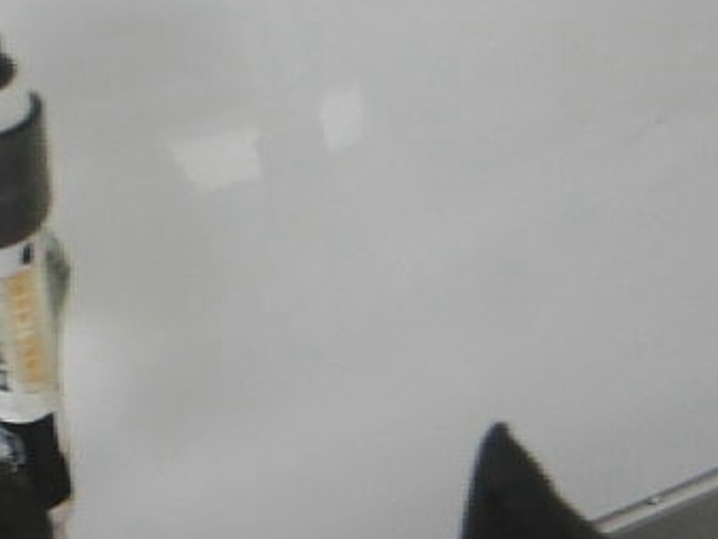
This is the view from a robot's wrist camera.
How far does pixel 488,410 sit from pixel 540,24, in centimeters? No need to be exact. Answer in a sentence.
The Euclidean distance from pixel 540,24 to pixel 488,410 measures 14 cm.
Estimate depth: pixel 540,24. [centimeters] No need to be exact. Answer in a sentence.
From where the picture was taken, pixel 540,24 is about 25 cm away.
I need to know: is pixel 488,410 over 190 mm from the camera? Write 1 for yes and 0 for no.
1
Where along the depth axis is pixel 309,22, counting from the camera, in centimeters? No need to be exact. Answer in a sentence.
In camera coordinates, pixel 309,22 has a depth of 22 cm.
